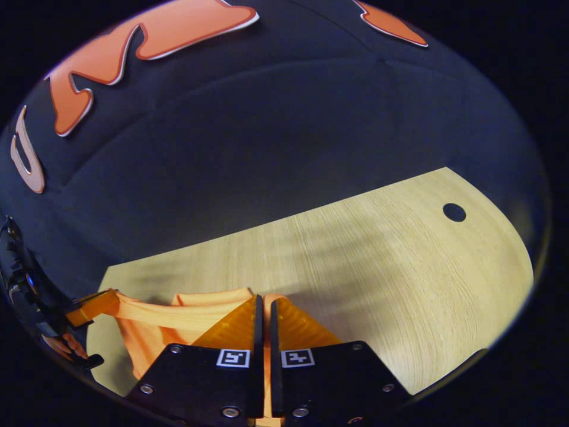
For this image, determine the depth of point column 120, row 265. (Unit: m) About 0.390 m
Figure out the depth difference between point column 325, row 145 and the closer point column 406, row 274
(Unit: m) About 0.054 m
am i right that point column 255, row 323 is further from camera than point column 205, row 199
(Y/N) N
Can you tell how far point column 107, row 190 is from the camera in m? About 0.230 m
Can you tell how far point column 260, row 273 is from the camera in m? About 0.279 m
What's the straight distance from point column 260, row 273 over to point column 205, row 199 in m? About 0.165 m
